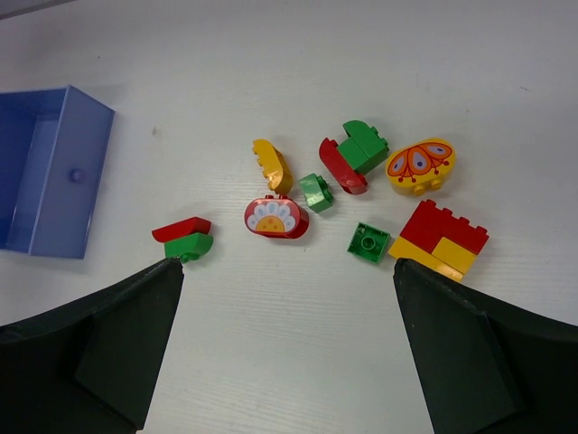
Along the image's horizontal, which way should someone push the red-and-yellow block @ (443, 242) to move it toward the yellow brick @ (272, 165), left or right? Left
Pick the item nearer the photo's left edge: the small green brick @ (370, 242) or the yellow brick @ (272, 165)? The yellow brick
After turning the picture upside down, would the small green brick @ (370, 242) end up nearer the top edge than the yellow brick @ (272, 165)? Yes
